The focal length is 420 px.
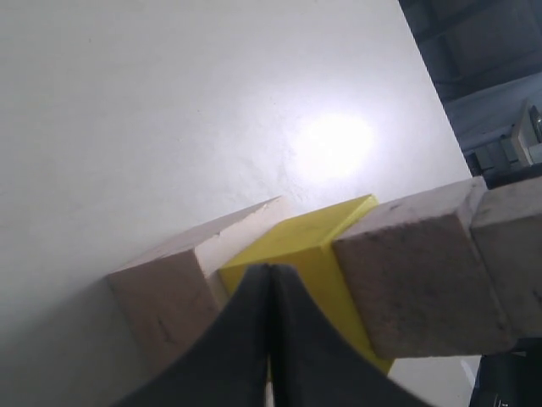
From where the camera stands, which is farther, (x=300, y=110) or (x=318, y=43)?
(x=318, y=43)

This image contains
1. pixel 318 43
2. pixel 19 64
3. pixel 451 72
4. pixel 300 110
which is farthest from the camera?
pixel 451 72

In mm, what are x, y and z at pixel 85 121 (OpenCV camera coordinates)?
(-114, -39, 259)

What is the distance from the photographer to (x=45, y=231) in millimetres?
223

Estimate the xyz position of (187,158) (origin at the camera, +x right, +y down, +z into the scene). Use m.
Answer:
(-0.061, -0.020, 0.311)

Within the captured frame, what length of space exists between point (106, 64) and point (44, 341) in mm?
175

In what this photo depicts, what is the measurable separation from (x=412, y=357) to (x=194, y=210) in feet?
0.595

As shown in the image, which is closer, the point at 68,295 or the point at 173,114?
the point at 68,295

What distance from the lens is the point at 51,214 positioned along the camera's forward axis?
0.747 ft

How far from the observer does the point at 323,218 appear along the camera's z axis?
0.201 m

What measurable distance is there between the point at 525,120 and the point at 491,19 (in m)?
1.345

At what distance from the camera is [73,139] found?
250 mm

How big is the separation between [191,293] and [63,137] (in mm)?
124

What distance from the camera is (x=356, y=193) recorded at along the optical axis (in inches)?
19.10

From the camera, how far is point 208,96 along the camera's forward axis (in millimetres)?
348

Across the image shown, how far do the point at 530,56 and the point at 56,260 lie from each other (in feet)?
9.870

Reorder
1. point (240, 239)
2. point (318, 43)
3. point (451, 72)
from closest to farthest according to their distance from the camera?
point (240, 239)
point (318, 43)
point (451, 72)

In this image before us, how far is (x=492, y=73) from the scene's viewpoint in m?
2.665

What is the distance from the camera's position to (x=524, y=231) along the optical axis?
0.423 ft

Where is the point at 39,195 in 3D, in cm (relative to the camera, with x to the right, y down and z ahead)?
(-12.4, 0.6, 22.6)

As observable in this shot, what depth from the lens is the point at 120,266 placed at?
0.247 meters

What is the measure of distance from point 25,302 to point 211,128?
0.600ft
